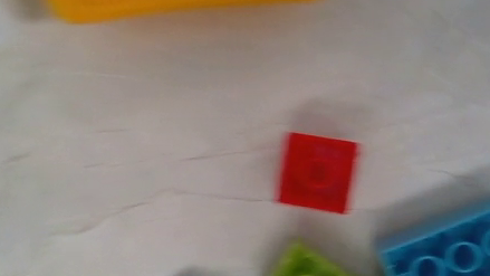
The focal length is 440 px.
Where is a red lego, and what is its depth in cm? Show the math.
Position in the image: (317, 171)
Opposite edges: (282, 166), (352, 178)
Span in pixels = √((352 - 282)² + (178 - 166)²) = 71 px
Physical span ≈ 3.0 cm
Distance from the camera = focal length × physical span / span in pixels = 440 × 3.0 / 71 = 18.6 cm
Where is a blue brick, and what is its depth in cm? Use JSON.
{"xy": [488, 244], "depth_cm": 18.4}
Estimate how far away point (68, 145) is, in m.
0.23
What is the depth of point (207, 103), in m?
0.22
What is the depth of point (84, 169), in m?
0.23
